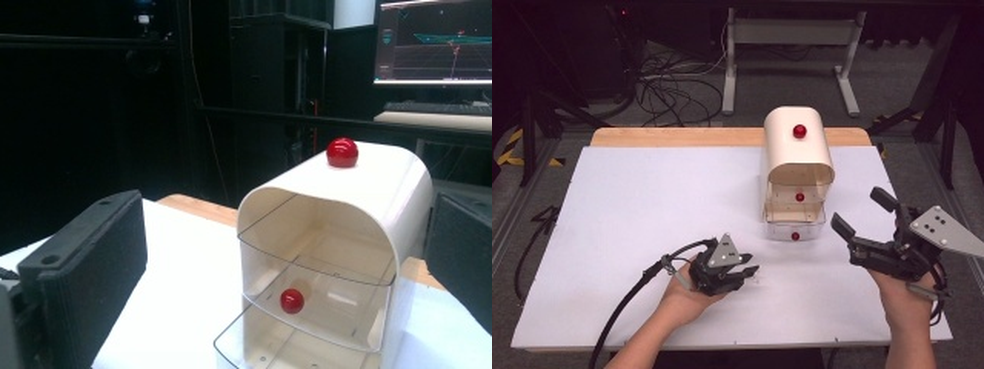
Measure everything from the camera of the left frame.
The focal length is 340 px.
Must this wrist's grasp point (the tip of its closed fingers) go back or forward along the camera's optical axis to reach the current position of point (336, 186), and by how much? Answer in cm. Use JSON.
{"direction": "forward", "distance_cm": 12.0}

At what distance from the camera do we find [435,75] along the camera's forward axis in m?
1.427

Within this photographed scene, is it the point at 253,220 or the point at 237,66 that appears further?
the point at 237,66

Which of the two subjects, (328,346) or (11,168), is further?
(11,168)

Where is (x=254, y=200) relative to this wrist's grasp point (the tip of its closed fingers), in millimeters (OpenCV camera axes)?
(-3, 6, 154)

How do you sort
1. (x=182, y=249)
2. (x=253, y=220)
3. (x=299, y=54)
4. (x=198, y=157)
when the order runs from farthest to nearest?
(x=299, y=54)
(x=198, y=157)
(x=182, y=249)
(x=253, y=220)

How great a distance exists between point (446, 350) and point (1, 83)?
130.8 centimetres

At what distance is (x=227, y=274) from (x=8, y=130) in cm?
101.3

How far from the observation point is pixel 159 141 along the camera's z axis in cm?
160.6

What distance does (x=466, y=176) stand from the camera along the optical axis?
1.819 metres

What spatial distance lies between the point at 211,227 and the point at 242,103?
123.2 centimetres

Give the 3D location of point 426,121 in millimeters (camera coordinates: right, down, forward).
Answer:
(672, -231, 1228)

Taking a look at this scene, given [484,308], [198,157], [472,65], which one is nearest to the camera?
[484,308]

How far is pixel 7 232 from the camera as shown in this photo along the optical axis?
1157 mm

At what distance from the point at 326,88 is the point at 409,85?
658mm

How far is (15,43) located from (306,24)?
127.2cm

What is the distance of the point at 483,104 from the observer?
1359mm

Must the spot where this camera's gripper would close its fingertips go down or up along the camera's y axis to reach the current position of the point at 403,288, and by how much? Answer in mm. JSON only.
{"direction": "down", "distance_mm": 68}

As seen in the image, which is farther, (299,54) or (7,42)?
(299,54)

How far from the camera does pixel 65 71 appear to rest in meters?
1.203

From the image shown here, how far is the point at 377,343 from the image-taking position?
0.236 metres

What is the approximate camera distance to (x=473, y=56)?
1.336 m

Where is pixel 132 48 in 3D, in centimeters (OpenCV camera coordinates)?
(-46.3, -55.9, 137.1)

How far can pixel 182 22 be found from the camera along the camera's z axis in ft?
4.761

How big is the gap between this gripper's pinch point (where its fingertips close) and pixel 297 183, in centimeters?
13.5

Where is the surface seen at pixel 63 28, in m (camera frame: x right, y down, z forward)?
(-0.644, -0.553, 1.182)

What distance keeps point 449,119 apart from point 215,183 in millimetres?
1129
